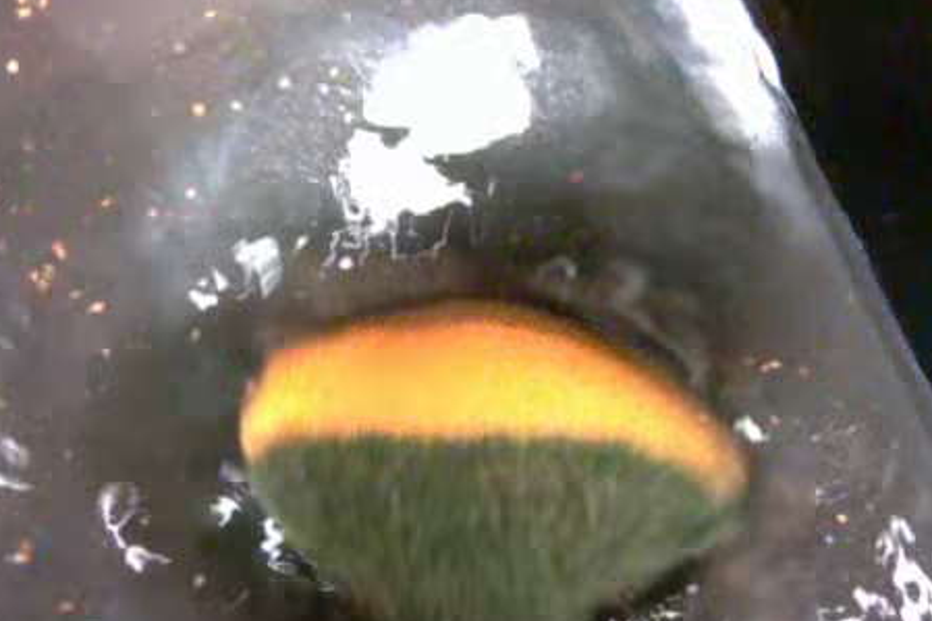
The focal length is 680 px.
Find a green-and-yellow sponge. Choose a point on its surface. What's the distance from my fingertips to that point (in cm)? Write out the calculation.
Where the fingertips would meet: pixel (476, 568), depth ≈ 9.5 cm
Green-and-yellow sponge: pixel (495, 470), depth ≈ 7.2 cm
Ahead = object depth − fingertip depth = 7.2 − 9.5 = -2.3 cm
Right of the fingertips ≈ 0.2 cm
Down from the fingertips ≈ -1.9 cm
Straight-line distance = √(ahead² + right² + down²) = √((-2.3)² + 0.2² + (-1.9)²) = 3.0 cm
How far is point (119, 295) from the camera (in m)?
0.09
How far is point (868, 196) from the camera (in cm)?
8.8
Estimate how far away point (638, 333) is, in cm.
8.8
